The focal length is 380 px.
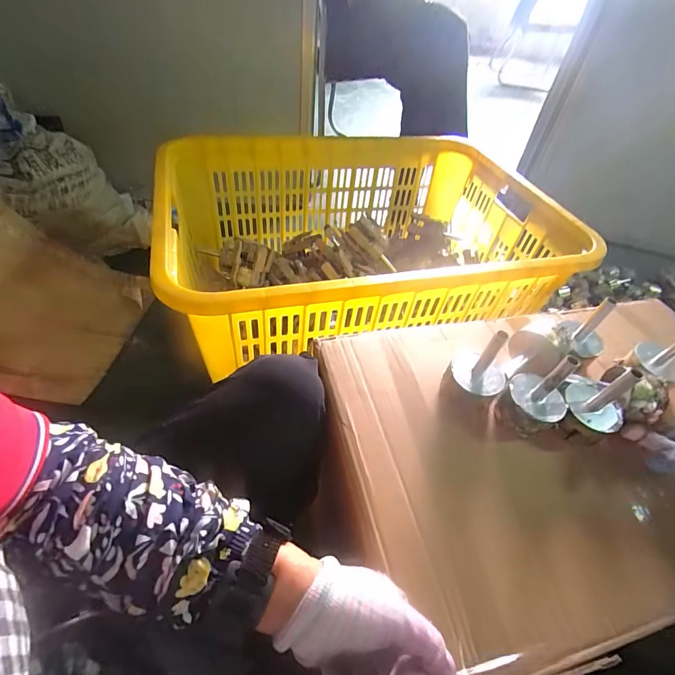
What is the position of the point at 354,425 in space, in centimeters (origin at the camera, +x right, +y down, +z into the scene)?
(1.9, 9.6, 41.3)

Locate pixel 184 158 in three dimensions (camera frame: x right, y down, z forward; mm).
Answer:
(-347, -405, 859)

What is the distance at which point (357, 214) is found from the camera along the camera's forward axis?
110.3 cm

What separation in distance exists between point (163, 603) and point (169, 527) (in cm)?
4.4

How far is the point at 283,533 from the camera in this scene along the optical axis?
28.5 cm

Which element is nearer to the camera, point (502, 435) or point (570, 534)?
point (570, 534)

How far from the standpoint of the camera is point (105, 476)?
262 millimetres

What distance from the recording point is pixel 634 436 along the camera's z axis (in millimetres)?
432

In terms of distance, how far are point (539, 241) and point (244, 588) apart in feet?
2.896

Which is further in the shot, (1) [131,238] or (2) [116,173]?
(2) [116,173]

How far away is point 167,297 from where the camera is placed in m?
0.515

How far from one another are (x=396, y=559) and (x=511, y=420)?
0.190m

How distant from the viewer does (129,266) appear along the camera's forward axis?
113.3 centimetres

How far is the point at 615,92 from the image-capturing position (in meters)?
1.267

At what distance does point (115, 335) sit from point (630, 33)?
1.705 metres

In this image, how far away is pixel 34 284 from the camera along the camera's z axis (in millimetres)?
814

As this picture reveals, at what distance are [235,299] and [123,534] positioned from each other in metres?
0.321

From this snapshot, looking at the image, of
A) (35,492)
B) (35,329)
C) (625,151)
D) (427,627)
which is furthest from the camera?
(625,151)

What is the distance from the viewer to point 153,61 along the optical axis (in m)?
0.920

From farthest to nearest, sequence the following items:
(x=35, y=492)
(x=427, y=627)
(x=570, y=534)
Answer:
1. (x=570, y=534)
2. (x=427, y=627)
3. (x=35, y=492)

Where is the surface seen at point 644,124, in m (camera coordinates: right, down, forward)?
(1.065, -0.738, 1.312)

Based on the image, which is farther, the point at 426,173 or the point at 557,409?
the point at 426,173

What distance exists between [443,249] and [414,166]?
242mm
